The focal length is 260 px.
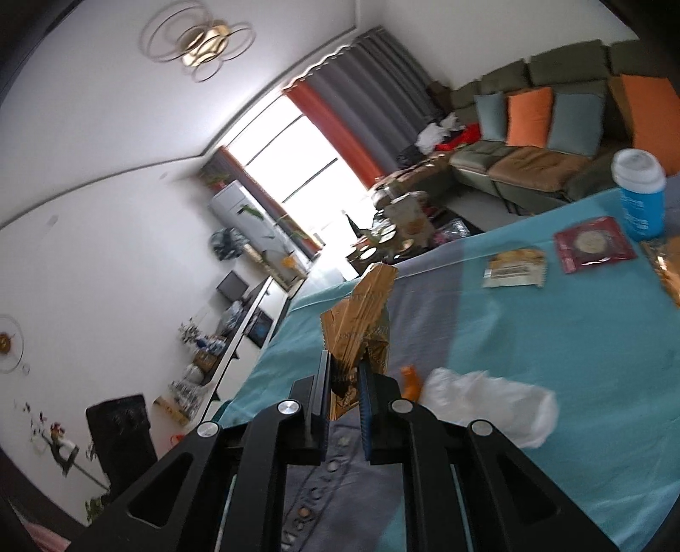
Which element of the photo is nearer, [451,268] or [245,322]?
[451,268]

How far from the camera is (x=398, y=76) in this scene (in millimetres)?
2439

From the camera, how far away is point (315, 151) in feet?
10.82

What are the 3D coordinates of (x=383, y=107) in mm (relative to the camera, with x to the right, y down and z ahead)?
(528, -2422, 2724)

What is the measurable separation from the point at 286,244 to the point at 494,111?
2894 mm

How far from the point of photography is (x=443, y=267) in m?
0.30

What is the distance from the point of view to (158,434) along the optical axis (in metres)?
1.29

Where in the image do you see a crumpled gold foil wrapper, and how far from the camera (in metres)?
[361,319], 0.116 metres

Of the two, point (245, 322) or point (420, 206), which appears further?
point (245, 322)

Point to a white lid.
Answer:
(638, 170)

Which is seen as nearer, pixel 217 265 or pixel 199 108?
pixel 199 108

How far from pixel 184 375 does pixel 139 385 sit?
399 mm

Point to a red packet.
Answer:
(595, 243)

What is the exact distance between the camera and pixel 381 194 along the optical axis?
2.23 m

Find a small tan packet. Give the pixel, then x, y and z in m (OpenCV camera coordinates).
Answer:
(514, 268), at (0.160, -0.024, 0.205)

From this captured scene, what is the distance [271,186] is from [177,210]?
149.9cm

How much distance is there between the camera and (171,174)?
2543 millimetres

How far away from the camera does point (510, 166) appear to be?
1.03 metres

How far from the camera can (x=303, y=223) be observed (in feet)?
12.87

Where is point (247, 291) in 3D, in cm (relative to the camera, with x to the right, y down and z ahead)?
(-115.1, -3.9, 302.4)

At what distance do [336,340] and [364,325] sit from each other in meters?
0.01
